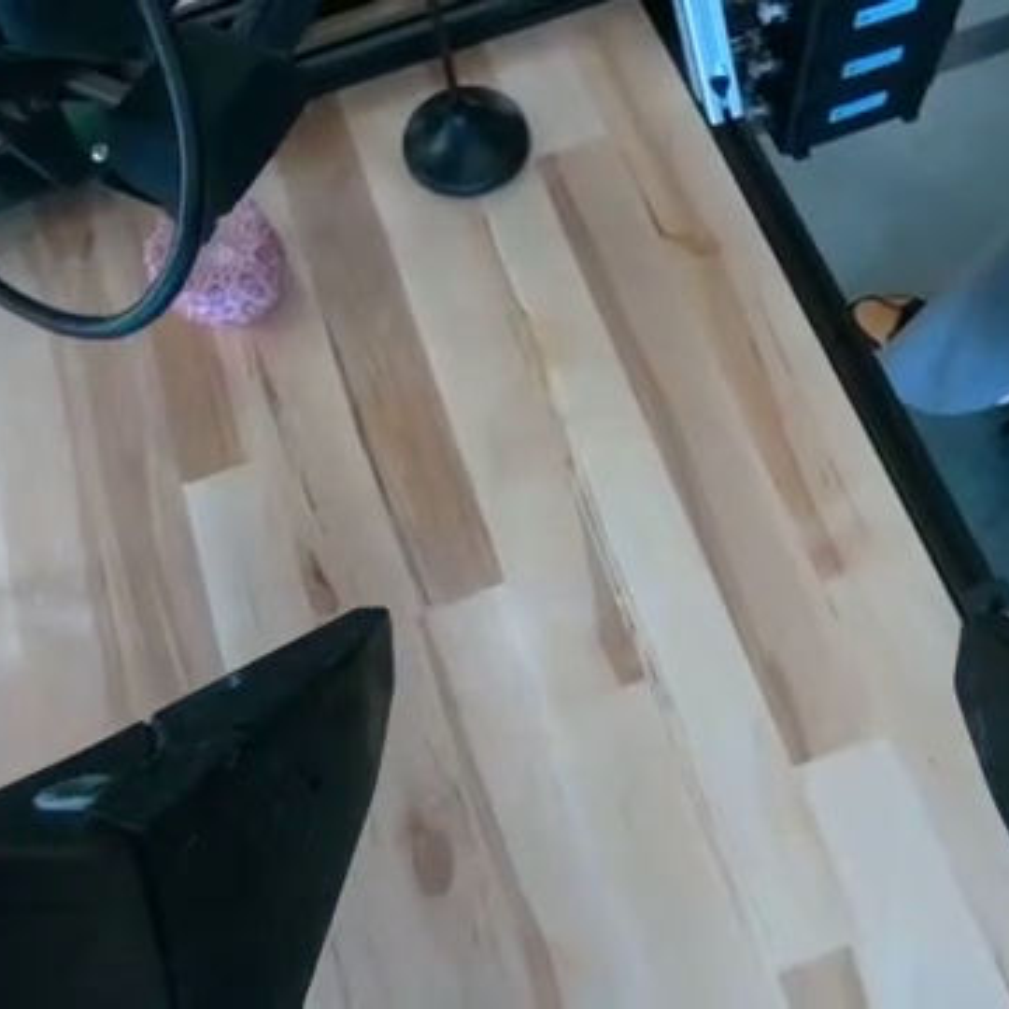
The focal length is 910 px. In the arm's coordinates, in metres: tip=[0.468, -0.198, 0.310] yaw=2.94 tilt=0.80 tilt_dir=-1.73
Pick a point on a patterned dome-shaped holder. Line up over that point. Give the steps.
Patterned dome-shaped holder: pixel (234, 292)
Going straight down, the gripper lands at: (657, 872)
Offset right in the image ≈ -0.203 m
Offset up in the image ≈ 0.265 m
Image right, in the arm's axes = (cos(yaw), sin(yaw)) = (cos(2.94), sin(2.94)) = (-0.980, 0.200)
Image up, in the arm's axes = (-sin(yaw), cos(yaw)) = (-0.200, -0.980)
Move = offset right × image right + offset up × image up = -0.203 × (-0.980, 0.200) + 0.265 × (-0.200, -0.980) = (0.146, -0.300) m
Target = tip + move = (0.468, -0.198) + (0.146, -0.300) = (0.614, -0.498) m
Distance to move = √(0.146² + (-0.300)²) = 0.334 m
Lined up before moving (within 0.02 m)? 0.334 ≥ 0.02, so no
